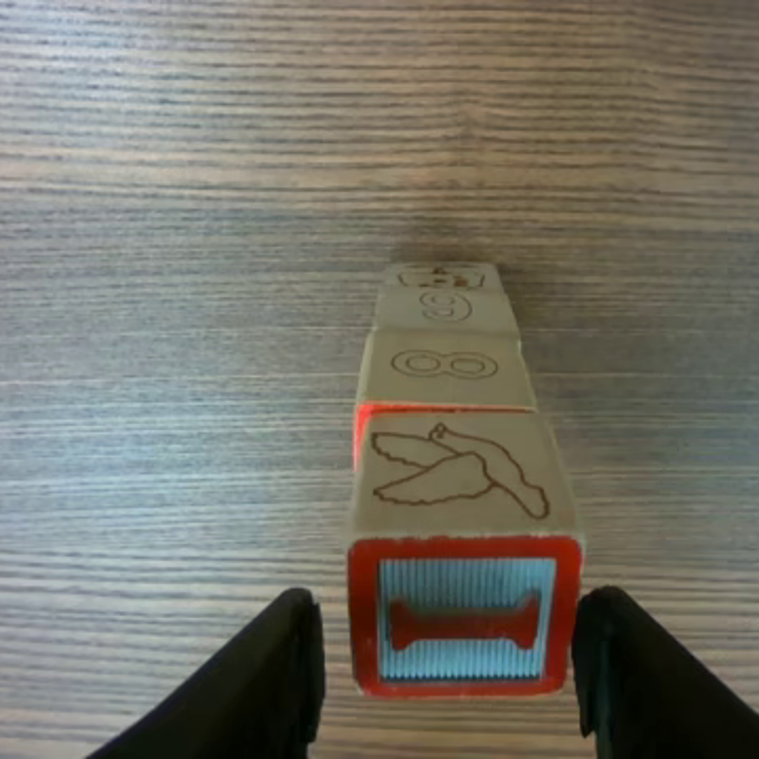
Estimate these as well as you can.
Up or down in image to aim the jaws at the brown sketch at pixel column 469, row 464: Up
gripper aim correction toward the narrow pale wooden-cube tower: Right by 2 millimeters, up by 19 millimeters
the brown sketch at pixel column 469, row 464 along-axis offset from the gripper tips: 10 millimeters
